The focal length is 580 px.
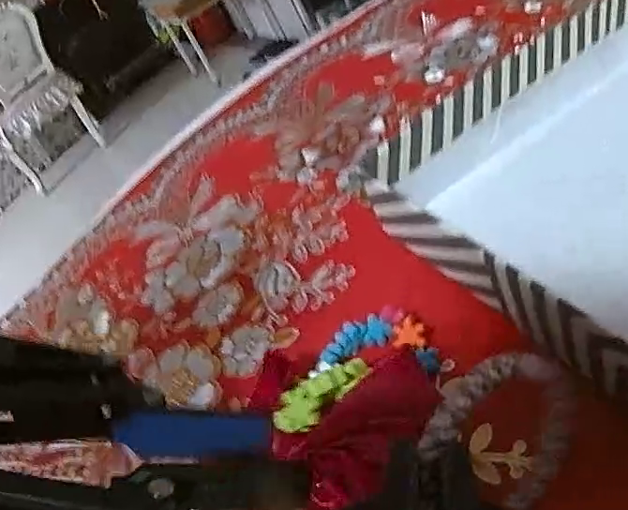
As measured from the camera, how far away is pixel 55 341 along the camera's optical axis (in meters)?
0.326

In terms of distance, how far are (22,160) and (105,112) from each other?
0.592 metres

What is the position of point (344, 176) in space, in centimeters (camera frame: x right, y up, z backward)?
(1.5, 4.1, -30.1)

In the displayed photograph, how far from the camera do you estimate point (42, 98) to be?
8.859 ft

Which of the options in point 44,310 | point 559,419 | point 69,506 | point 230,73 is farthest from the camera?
point 230,73

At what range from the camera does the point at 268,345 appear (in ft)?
0.791

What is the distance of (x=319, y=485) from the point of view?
0.164m

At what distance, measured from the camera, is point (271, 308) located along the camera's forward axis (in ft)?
0.838

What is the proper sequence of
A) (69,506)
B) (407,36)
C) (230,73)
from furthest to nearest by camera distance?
1. (230,73)
2. (407,36)
3. (69,506)

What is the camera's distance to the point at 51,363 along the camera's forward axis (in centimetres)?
19.1

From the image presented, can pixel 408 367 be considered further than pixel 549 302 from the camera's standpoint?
Yes

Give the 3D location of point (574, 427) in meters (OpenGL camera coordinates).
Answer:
(0.078, -0.052, -0.156)

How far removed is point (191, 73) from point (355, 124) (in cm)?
288.8

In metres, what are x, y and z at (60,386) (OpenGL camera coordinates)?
(-0.090, -0.043, -0.183)

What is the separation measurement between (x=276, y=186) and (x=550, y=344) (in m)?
0.197

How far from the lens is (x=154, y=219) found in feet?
1.204

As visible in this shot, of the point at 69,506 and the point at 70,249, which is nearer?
the point at 69,506

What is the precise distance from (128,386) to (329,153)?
0.183m

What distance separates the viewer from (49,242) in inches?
92.41

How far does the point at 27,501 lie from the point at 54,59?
10.966 feet

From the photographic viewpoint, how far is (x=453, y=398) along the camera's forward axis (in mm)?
183

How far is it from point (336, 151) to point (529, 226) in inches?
5.33

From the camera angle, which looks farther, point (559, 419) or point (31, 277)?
point (31, 277)
